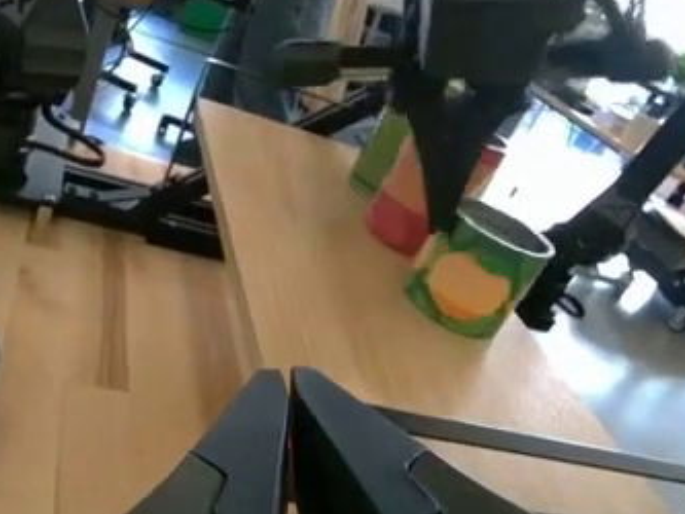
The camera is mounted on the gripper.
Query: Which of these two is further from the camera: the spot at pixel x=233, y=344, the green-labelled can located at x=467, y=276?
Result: The spot at pixel x=233, y=344.
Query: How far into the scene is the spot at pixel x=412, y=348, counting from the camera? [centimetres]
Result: 35.4 centimetres.
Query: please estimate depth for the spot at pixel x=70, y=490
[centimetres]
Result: 34.8 centimetres.
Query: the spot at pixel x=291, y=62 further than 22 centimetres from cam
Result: Yes.
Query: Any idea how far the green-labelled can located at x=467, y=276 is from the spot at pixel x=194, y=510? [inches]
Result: 13.2 inches.
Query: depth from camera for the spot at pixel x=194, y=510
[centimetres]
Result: 5.9 centimetres.
